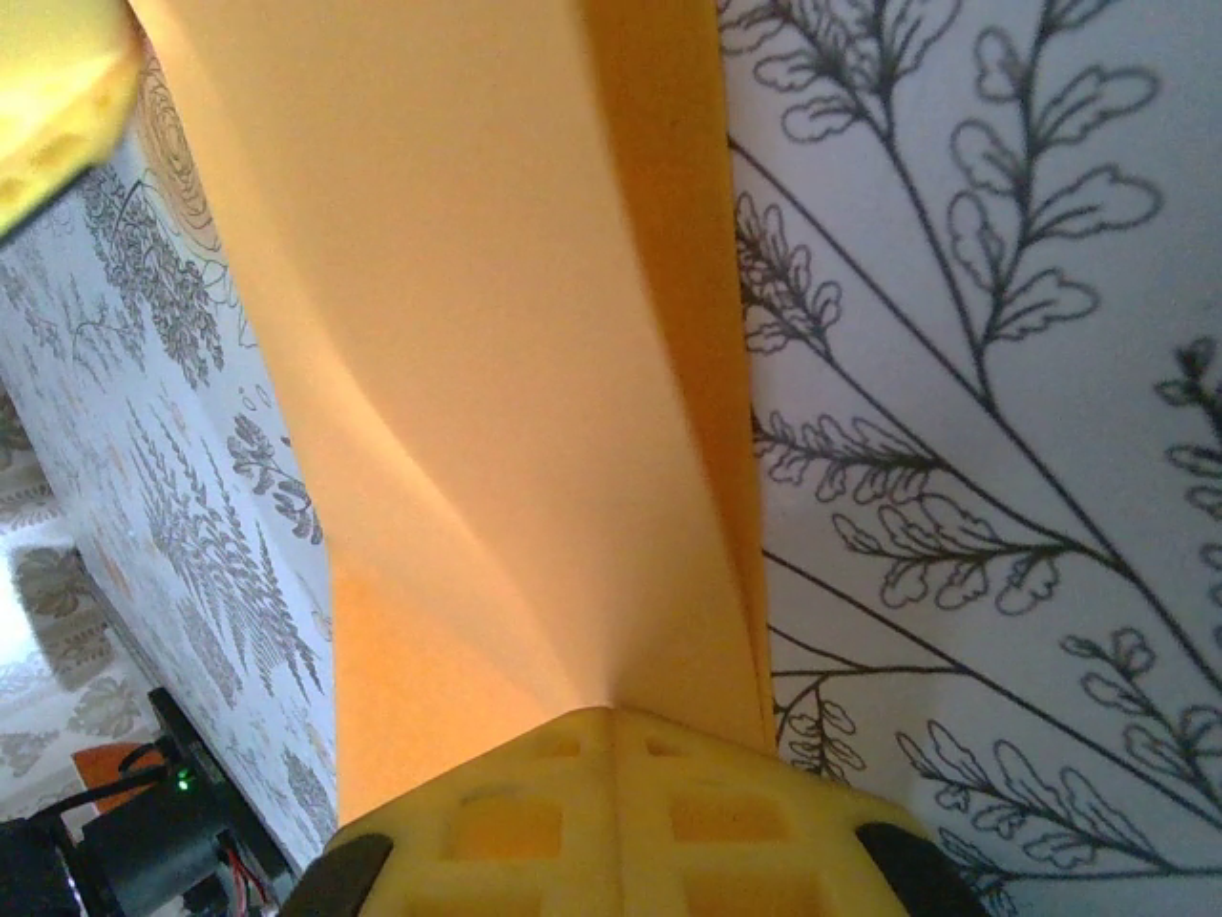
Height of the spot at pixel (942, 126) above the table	0.00 m.
